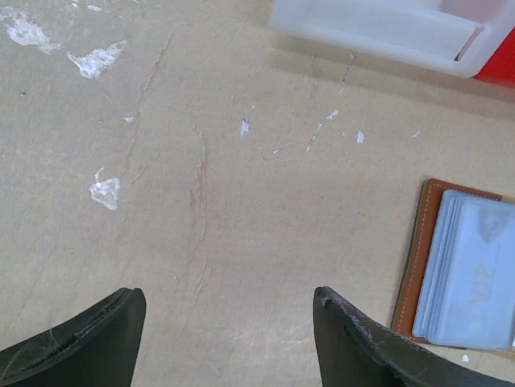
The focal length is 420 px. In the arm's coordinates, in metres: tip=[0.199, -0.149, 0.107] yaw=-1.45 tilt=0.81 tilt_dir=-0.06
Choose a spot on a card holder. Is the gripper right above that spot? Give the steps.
Card holder: at (477, 232)
Where the gripper would land: (203, 263)
Gap right in the picture: about 0.167 m
Gap up in the picture: about 0.018 m
Picture right, in the arm's axes = (cos(yaw), sin(yaw)) = (cos(-1.45), sin(-1.45)) = (0.121, -0.993)
Picture up, in the arm's axes = (-sin(yaw), cos(yaw)) = (0.993, 0.121)
Move = gap right * picture right + gap up * picture up = 0.167 * (0.121, -0.993) + 0.018 * (0.993, 0.121) = (0.038, -0.164) m
New position = tip + move = (0.199, -0.149) + (0.038, -0.164) = (0.237, -0.313) m
Distance to move = sqrt(0.038^2 + (-0.164)^2) = 0.168 m
Lined up (within 0.02 m)? 0.168 >= 0.02, so no
